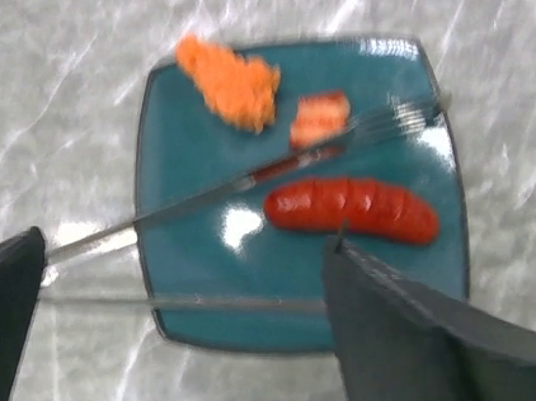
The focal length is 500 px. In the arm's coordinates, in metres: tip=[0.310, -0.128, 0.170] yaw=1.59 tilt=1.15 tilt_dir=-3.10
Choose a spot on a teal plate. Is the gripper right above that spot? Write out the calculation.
Teal plate: pixel (221, 249)
Where the gripper would land: (205, 282)
Offset right in the image ≈ 0.009 m
Offset up in the image ≈ 0.019 m
Image right, in the arm's axes = (cos(yaw), sin(yaw)) = (cos(1.59), sin(1.59)) = (-0.019, 1.000)
Image up, in the arm's axes = (-sin(yaw), cos(yaw)) = (-1.000, -0.019)
Move = offset right × image right + offset up × image up = 0.009 × (-0.019, 1.000) + 0.019 × (-1.000, -0.019) = (-0.019, 0.009) m
New position = tip + move = (0.310, -0.128) + (-0.019, 0.009) = (0.291, -0.119) m
Length of the move = √((-0.019)² + 0.009²) = 0.021 m
Lined up (within 0.02 m)? 0.021 ≥ 0.02, so no
